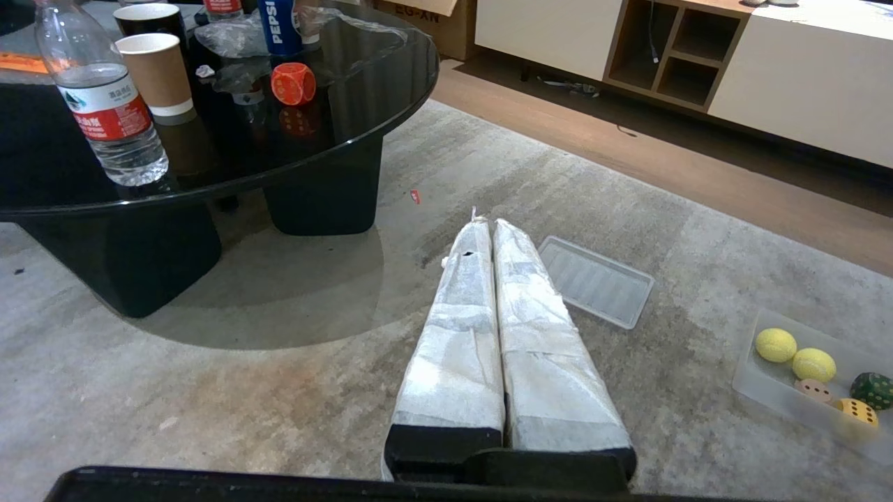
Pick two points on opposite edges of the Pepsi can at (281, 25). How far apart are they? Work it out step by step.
Actual span ≈ 6.2 cm
Edge pixels: (263, 29), (298, 23)
Span in pixels = √((298 − 263)² + (29 − 23)²) = 36 px
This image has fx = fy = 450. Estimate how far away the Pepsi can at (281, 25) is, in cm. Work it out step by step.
Distance = focal length × actual span / span in pixels = 450 × 6.2 / 36 = 77.5 cm
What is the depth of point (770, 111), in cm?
137.6
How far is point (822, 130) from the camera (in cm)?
132.0
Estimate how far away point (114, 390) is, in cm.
81.4
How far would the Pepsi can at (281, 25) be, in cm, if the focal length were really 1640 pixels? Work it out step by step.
Distance = focal length × actual span / span in pixels = 1640 × 6.2 / 36 = 282.4 cm
